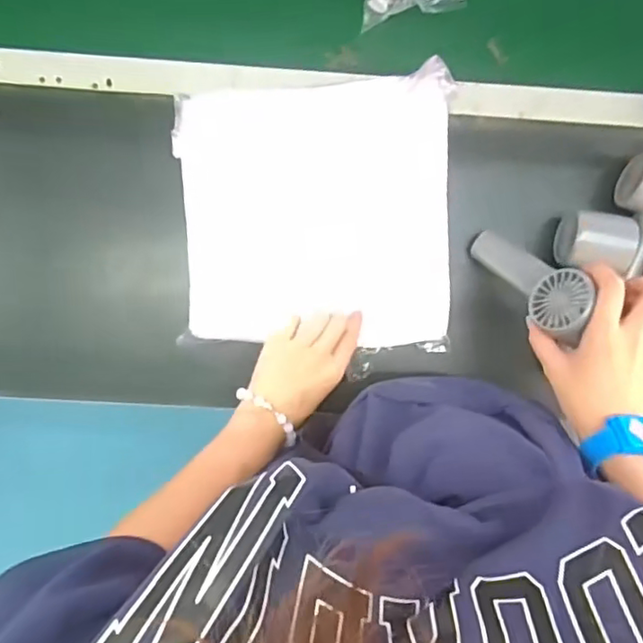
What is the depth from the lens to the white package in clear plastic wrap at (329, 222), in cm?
57.5
